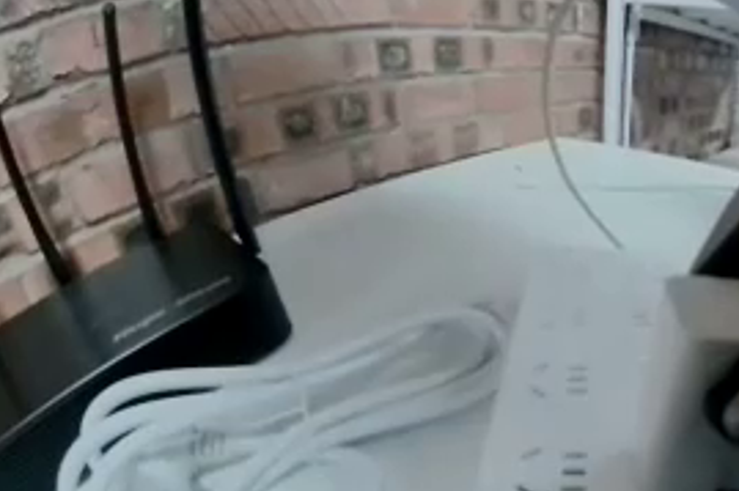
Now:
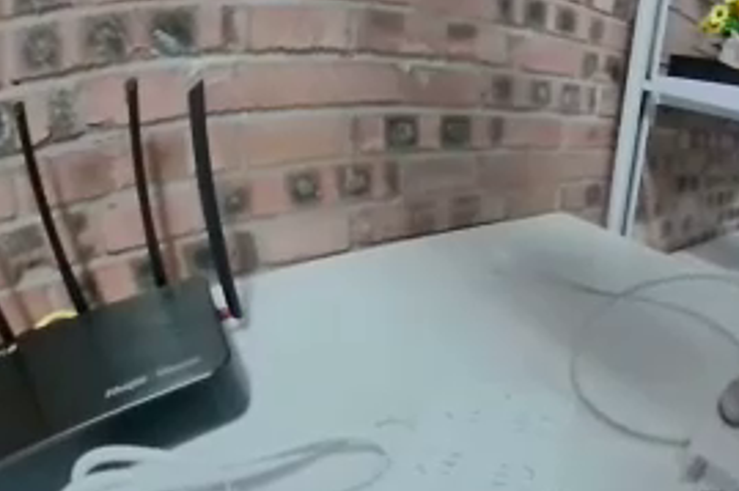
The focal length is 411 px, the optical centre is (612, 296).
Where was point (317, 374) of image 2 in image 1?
[365, 289]
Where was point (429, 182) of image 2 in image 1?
[427, 109]
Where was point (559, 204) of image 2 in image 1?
[554, 129]
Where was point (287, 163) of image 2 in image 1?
[279, 96]
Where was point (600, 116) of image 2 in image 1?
[583, 35]
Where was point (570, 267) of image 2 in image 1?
[591, 174]
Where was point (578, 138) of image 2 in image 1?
[565, 58]
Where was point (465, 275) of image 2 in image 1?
[489, 191]
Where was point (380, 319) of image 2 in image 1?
[416, 234]
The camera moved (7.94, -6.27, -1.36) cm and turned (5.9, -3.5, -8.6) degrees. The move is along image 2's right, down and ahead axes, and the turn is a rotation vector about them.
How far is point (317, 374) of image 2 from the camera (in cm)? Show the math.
Same point in image 1: (365, 289)
Lens distortion: too large to triangulate
Depth ≈ 27.9 cm
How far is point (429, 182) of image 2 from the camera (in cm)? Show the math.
Same point in image 1: (427, 109)
Lens distortion: too large to triangulate
Depth ≈ 52.7 cm
